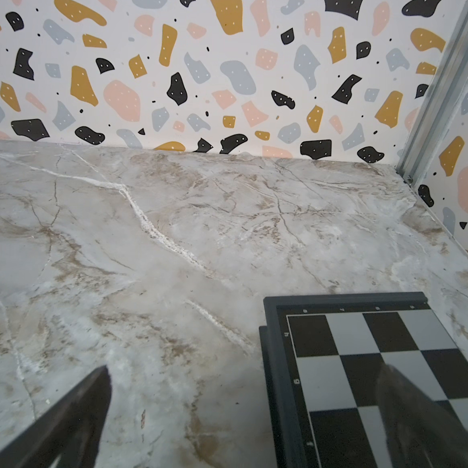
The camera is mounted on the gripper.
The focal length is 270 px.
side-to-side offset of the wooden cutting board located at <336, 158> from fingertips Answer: I can't find the wooden cutting board in this picture.
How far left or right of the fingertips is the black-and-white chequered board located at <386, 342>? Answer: Right 3.5 inches.
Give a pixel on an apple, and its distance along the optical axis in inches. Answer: I don't see the apple anywhere in the frame.
